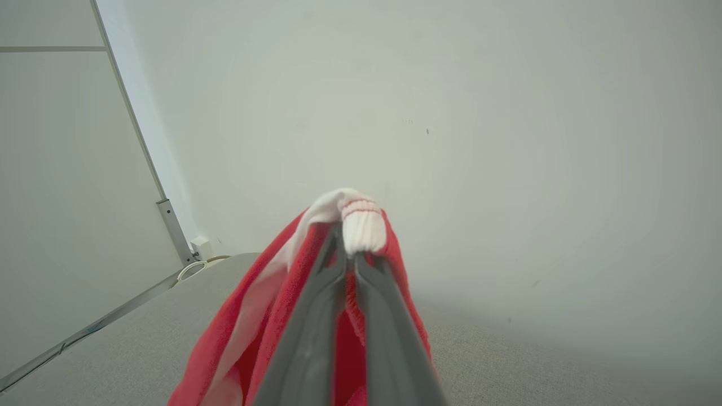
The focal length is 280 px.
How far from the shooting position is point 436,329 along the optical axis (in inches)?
13.38

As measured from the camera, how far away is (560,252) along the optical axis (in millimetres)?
386

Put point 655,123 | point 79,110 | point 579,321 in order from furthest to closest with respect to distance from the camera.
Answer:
point 79,110 > point 579,321 > point 655,123

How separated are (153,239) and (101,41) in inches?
26.56

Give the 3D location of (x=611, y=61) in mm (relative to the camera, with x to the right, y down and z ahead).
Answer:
(275, -153, 290)

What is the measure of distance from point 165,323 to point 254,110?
0.431 metres

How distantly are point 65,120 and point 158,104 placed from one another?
0.285 m

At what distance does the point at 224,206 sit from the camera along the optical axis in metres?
0.782

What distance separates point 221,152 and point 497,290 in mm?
688

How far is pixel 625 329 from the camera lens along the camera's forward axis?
0.373 m

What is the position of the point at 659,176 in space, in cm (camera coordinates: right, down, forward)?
(34.3, -2.8, 30.1)

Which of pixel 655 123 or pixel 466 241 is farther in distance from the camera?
pixel 466 241

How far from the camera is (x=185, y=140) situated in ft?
2.533

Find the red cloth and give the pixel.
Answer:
(271, 304)

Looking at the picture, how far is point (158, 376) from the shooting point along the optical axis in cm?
28.4

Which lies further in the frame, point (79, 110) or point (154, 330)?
point (79, 110)

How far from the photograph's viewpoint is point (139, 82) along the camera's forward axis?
802 mm

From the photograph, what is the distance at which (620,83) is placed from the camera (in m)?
0.293
